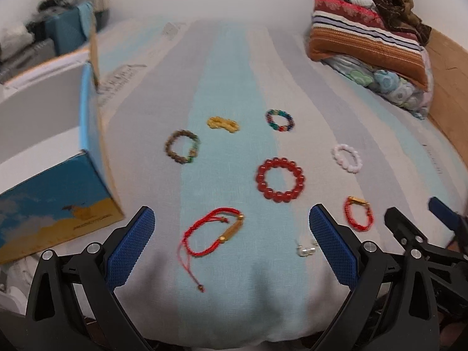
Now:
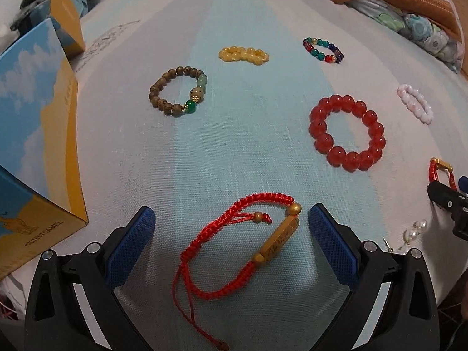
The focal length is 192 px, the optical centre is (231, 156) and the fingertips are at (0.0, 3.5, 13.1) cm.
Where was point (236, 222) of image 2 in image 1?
[211, 220]
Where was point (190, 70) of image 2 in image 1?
[189, 134]
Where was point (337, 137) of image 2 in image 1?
[272, 182]
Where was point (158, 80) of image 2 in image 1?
[169, 137]
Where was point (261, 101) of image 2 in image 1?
[231, 158]
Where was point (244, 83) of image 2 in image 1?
[222, 145]
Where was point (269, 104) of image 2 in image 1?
[235, 160]
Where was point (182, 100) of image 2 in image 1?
[185, 154]
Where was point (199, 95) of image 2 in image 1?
[195, 153]
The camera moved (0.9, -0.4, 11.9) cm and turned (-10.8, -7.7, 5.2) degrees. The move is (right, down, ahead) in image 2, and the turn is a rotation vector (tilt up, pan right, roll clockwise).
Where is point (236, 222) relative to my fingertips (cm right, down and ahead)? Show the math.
Match in image 1: (211, 220)
Lens distortion: small
With the camera's turn undone = (211, 220) rotated by (10.8, 7.7, -5.2) degrees = (241, 182)
Shift in y = 182 - 222 = -40 px
Pixels from centre = 182 - 156 = 26 px
Depth = (focal length × move down - pixels from centre × move ahead) / shift = (192 × (-0.4) - 26 × 11.9) / (-40) = (-76.8 - 309.4) / (-40) = -386.2 / (-40) = 9.7 cm
Right of the camera ≈ 0.3 cm
Down from the camera ≈ 3.5 cm
Offset = (right, down, depth) - fingertips = (0.3, 3.5, 9.7) - (0.0, 3.5, 13.1) = (0.3, 0.0, -3.4) cm
Would the fingertips close on that exact spot? maybe
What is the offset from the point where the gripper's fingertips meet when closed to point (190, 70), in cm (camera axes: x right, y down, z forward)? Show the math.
Match in image 1: (189, 134)
Lens distortion: too large to triangulate
Depth ≈ 17.2 cm
Right of the camera ≈ -4.0 cm
Down from the camera ≈ -8.3 cm
Offset = (right, down, depth) - fingertips = (-4.0, -8.3, 17.2) - (0.0, 3.5, 13.1) = (-4.0, -11.8, 4.1) cm
Would the fingertips close on that exact spot? no
